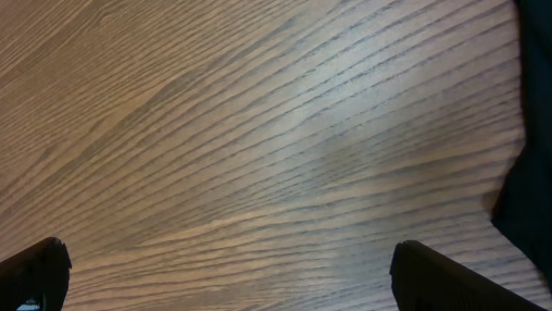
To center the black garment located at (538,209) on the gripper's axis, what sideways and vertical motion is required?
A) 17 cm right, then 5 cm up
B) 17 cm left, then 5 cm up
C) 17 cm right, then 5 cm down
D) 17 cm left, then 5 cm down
C)
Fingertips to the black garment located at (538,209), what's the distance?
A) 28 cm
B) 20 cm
B)
